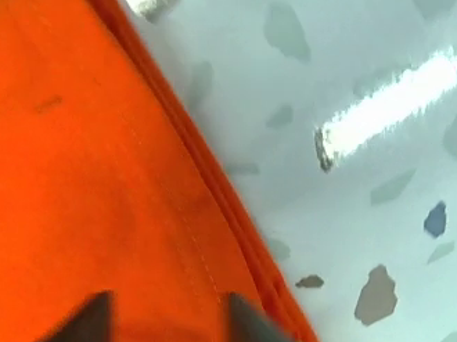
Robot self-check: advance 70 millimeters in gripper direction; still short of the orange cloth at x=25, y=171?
Nope.
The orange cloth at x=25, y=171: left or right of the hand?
Going by the photo, left.
